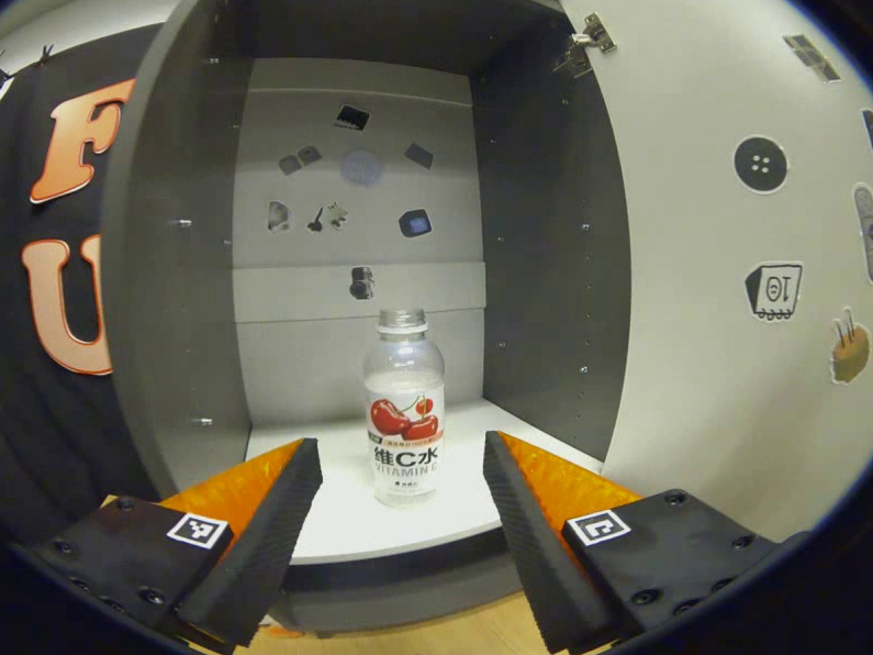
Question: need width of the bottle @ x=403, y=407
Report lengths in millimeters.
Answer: 58 millimeters

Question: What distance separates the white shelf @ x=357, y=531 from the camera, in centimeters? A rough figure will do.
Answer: 22 centimeters

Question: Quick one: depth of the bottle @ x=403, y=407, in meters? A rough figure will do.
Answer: 0.24 meters

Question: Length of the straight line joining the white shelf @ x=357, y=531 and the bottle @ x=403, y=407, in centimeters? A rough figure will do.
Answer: 14 centimeters

